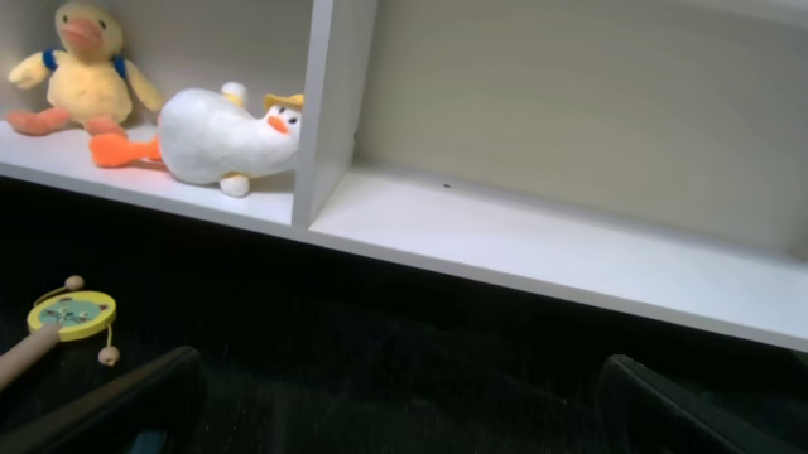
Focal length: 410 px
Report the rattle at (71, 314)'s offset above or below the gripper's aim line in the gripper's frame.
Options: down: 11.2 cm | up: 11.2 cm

down: 11.2 cm

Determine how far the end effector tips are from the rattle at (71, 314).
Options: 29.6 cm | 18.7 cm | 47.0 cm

29.6 cm

